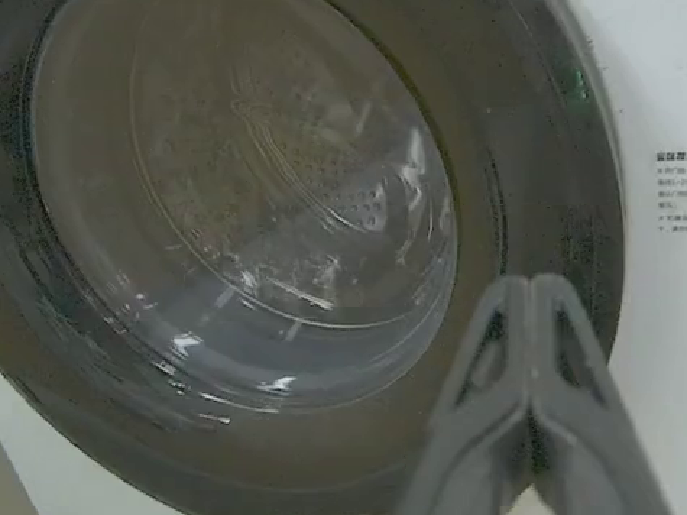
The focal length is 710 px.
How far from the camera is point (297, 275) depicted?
0.531 metres

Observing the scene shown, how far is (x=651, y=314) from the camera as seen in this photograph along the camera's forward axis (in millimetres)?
382

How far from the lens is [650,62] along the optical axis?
32.7cm

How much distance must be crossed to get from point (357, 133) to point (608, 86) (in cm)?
16.9

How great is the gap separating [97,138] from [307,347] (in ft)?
0.667

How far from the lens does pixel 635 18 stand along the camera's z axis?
322mm

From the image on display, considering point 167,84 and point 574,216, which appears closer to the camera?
point 574,216

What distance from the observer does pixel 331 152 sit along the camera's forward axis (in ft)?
1.565

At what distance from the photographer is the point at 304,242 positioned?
519 mm

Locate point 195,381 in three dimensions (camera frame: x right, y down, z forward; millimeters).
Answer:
(-105, 91, 562)

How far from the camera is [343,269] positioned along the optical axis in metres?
0.512

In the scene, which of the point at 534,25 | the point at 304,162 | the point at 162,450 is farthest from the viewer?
the point at 162,450

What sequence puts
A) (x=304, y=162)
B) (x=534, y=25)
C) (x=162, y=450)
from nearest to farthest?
1. (x=534, y=25)
2. (x=304, y=162)
3. (x=162, y=450)

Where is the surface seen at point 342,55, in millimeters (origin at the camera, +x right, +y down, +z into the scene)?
(0, -119, 430)

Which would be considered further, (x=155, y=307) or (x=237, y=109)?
(x=155, y=307)

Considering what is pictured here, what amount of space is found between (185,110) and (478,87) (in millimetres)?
233

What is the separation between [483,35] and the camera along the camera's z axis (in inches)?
13.05

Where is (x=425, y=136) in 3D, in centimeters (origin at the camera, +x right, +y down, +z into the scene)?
(4.9, -7.3, 43.0)

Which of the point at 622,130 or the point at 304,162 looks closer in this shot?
the point at 622,130

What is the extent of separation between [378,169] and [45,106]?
0.738ft

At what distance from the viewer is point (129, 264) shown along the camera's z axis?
1.894 ft

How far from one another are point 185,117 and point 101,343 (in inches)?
7.00

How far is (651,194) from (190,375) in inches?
14.35
